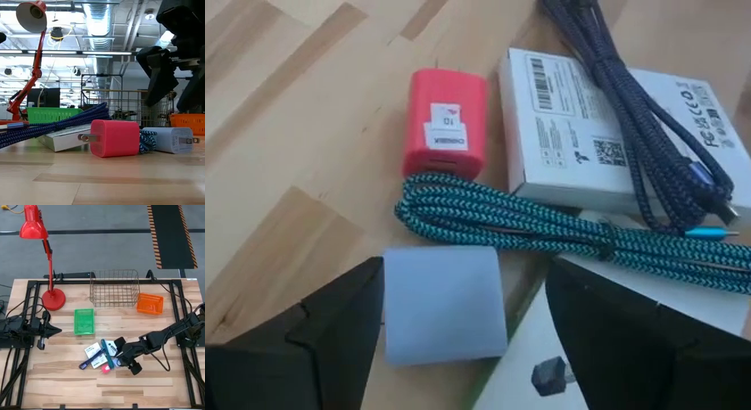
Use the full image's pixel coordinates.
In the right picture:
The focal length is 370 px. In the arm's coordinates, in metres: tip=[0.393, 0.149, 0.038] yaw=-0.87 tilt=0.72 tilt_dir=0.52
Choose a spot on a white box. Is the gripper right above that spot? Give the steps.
White box: pixel (567, 134)
Where the gripper would land: (448, 282)
Gap right in the picture: about 0.053 m
Gap up in the picture: about 0.065 m
Picture right, in the arm's axes = (cos(yaw), sin(yaw)) = (cos(-0.87), sin(-0.87)) = (0.645, -0.764)
Picture up, in the arm's axes = (-sin(yaw), cos(yaw)) = (0.764, 0.645)
Move = gap right * picture right + gap up * picture up = 0.053 * (0.645, -0.764) + 0.065 * (0.764, 0.645) = (0.084, 0.001) m
Target = tip + move = (0.393, 0.149) + (0.084, 0.001) = (0.477, 0.150) m
Distance to move = sqrt(0.084^2 + 0.001^2) = 0.084 m
Lined up (within 0.02 m)? 0.084 >= 0.02, so no
